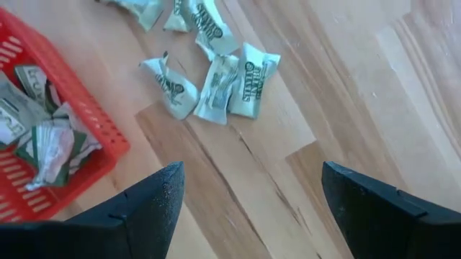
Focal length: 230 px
image from the wrist: is it up or down to get on the packet seen at 258,63 up
image from the wrist: is it up or down to get on the red basket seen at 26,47 up
sideways move needed to align with the packet seen at 258,63? 0.4 in right
Work out how far left or right the red basket is from the claw. 5.9 in left
Along the line the hand is pointing, how far ahead of the fingertips does the packet seen at 258,63 lie? 4.4 in
What's the depth to the red basket? 6.1 in
